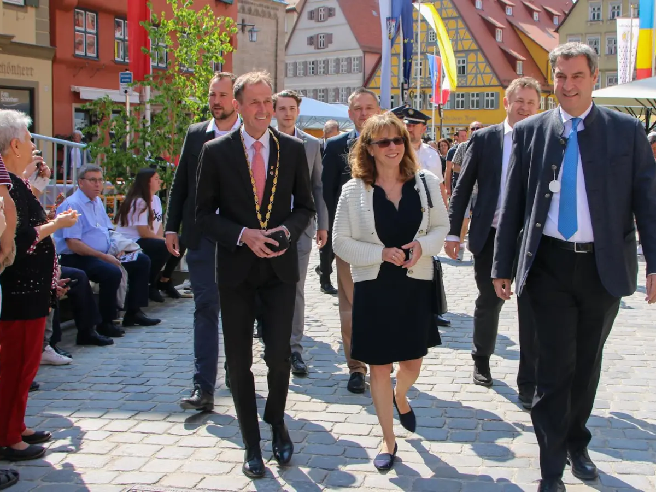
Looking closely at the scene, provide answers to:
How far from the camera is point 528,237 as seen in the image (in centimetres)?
423

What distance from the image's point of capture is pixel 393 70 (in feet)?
226

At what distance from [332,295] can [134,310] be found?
2.82 m

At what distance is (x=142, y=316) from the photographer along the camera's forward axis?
28.4 ft

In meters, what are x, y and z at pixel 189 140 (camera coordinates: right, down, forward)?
(-0.94, -0.72, 6.00)

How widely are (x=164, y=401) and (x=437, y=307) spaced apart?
2.17 m

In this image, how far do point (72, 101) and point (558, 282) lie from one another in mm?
27209

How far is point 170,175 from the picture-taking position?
33.4 feet

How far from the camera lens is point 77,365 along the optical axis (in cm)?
701

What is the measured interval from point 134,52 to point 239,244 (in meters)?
7.11

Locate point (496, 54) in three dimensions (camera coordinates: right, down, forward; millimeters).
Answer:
(12860, -14619, 66574)

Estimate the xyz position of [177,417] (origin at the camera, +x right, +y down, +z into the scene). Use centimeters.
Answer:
(-95, 108, 555)

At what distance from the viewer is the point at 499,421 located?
541 cm

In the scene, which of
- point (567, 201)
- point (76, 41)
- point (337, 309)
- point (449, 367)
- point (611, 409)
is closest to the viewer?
point (567, 201)

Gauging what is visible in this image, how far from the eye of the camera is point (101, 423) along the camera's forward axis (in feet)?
17.9

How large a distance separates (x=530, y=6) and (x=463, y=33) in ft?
38.4

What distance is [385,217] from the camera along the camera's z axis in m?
4.75

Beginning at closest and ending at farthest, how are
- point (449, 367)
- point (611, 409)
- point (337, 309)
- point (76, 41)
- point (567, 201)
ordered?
point (567, 201), point (611, 409), point (449, 367), point (337, 309), point (76, 41)

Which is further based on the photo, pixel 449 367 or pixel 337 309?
pixel 337 309

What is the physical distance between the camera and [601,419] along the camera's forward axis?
5450mm

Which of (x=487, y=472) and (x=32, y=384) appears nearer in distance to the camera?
(x=487, y=472)

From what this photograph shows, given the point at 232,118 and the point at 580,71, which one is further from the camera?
the point at 232,118

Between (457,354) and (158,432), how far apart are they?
2957 millimetres
